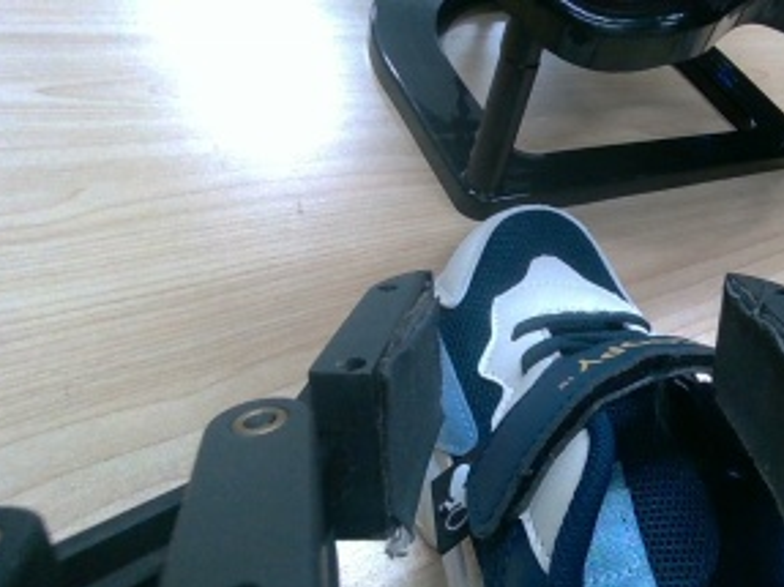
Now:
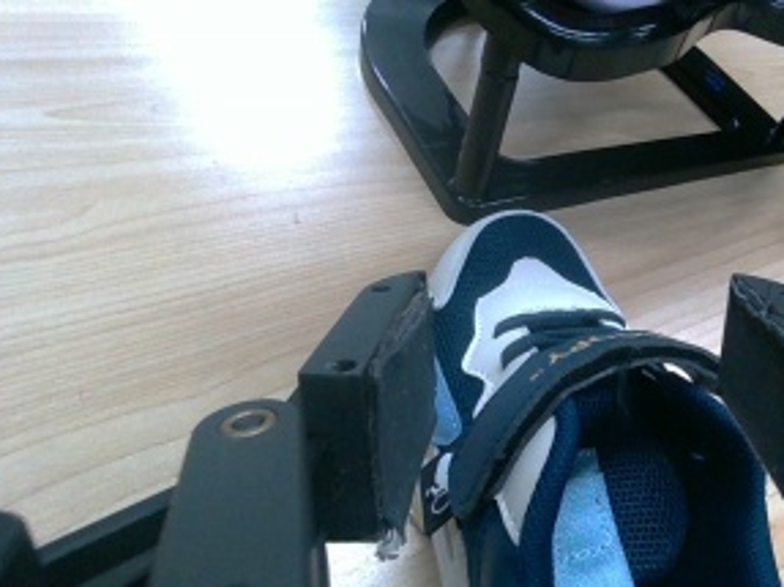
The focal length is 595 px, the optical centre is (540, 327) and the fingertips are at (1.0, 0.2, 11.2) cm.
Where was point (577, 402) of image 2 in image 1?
[610, 414]
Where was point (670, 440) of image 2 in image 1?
[703, 455]
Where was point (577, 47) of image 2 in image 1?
[603, 35]
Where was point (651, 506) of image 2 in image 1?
[681, 526]
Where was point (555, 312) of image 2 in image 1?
[577, 314]
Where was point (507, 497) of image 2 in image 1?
[535, 517]
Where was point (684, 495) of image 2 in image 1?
[715, 514]
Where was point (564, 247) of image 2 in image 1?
[583, 245]
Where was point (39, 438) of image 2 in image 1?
[20, 436]
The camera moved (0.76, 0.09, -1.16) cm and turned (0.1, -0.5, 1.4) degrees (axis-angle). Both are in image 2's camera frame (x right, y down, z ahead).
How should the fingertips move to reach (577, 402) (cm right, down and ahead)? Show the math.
Same point in image 1: (610, 414)
Lens distortion: small
Corrected for the turn = (610, 414) rotated by (-0.1, 0.5, -1.4) degrees = (617, 413)
Disparity in x = 617 - 577 = 40 px
Pixels from centre = 617 - 540 = 77 px
Depth = (focal length * move right - pixels from centre * move ahead) / disparity = (595 * 0.76 - 77 * (-1.16)) / 40 = (452.2 - (-89.32)) / 40 = 541.52 / 40 = 13.5 cm
Right of the camera = (x - centre x) * depth / focal length = (577 - 540) * 13.5 / 595 = 0.8 cm
Down from the camera = (y - centre y) * depth / focal length = (402 - 327) * 13.5 / 595 = 1.7 cm
Offset = (right, down, depth) - fingertips = (0.8, 1.7, 13.5) - (1.0, 0.2, 11.2) = (-0.2, 1.5, 2.3) cm
Is that point where the fingertips would close? no
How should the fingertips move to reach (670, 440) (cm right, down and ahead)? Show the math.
Same point in image 1: (703, 455)
Lens distortion: small
Corrected for the turn = (703, 455) rotated by (-0.1, 0.5, -1.4) degrees = (712, 452)
Disparity in x = 712 - 670 = 42 px
Pixels from centre = 712 - 540 = 172 px
Depth = (focal length * move right - pixels from centre * move ahead) / disparity = (595 * 0.76 - 172 * (-1.16)) / 42 = (452.2 - (-199.52)) / 42 = 651.72 / 42 = 15.5 cm
Right of the camera = (x - centre x) * depth / focal length = (670 - 540) * 15.5 / 595 = 3.4 cm
Down from the camera = (y - centre y) * depth / focal length = (440 - 327) * 15.5 / 595 = 2.9 cm
Offset = (right, down, depth) - fingertips = (3.4, 2.9, 15.5) - (1.0, 0.2, 11.2) = (2.4, 2.7, 4.3) cm
Is that point where the fingertips would close? no
